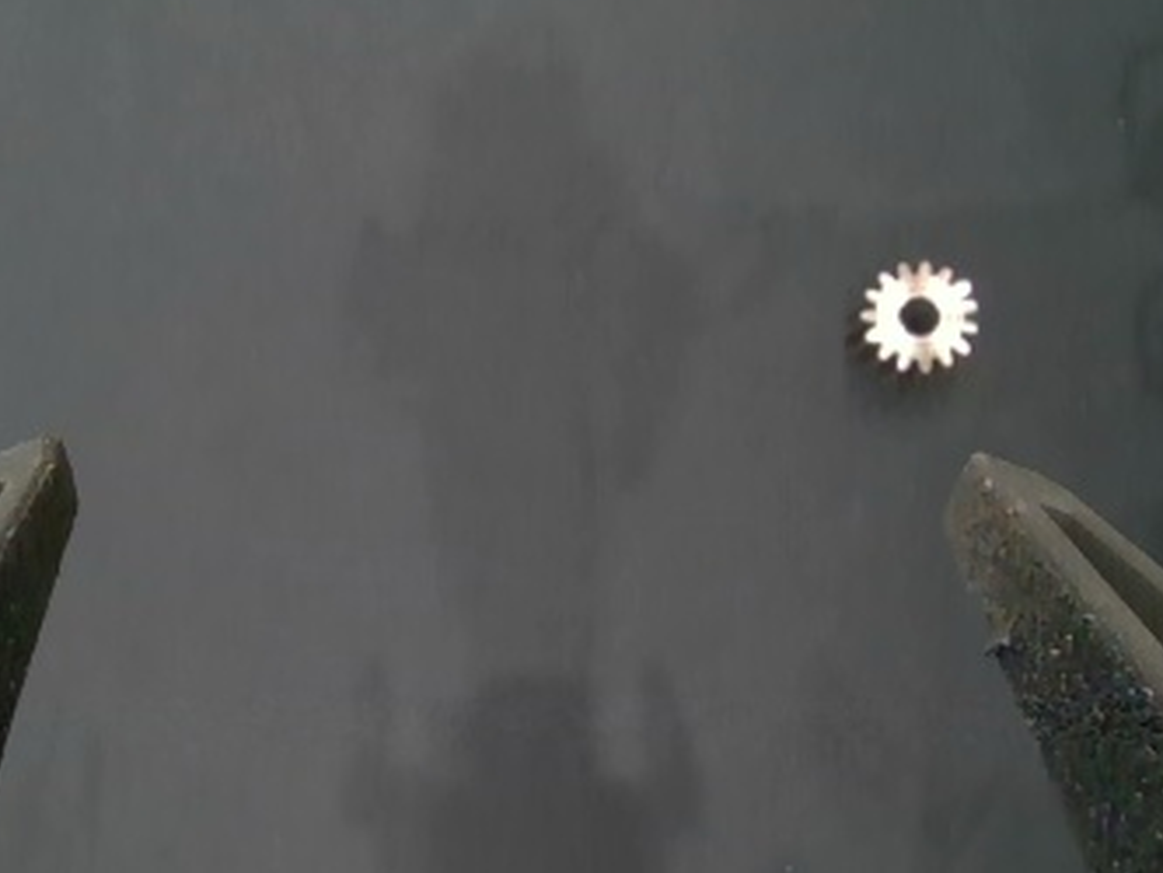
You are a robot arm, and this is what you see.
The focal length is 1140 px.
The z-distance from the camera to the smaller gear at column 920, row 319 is 42.5 centimeters.
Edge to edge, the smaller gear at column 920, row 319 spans 4.0 centimeters.
